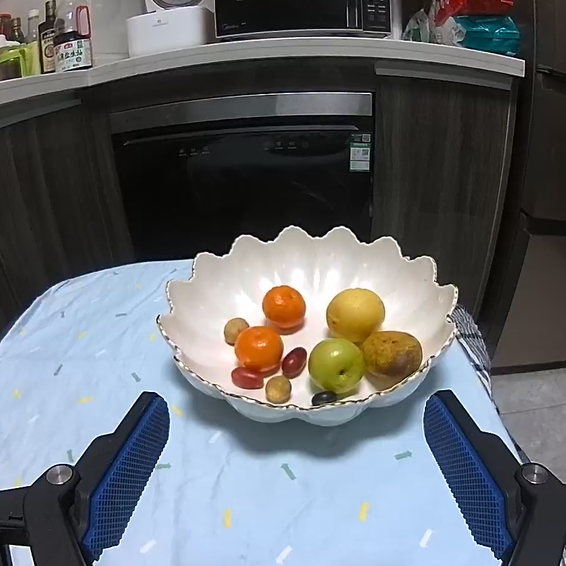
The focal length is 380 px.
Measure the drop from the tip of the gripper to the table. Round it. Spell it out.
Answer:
Sixteen centimetres.
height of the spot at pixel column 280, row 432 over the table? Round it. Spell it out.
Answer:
Zero centimetres.
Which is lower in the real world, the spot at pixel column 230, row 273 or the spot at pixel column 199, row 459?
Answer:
The spot at pixel column 199, row 459.
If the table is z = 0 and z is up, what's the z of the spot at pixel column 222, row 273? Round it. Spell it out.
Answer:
Four centimetres.
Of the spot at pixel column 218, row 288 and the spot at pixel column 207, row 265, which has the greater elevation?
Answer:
The spot at pixel column 207, row 265.
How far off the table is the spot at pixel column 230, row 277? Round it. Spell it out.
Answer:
Four centimetres.
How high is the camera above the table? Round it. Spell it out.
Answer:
Twenty-six centimetres.
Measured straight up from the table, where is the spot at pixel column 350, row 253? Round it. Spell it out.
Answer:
Five centimetres.
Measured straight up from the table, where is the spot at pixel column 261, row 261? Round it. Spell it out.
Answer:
Four centimetres.
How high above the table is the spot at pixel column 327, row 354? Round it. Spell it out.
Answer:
Five centimetres.
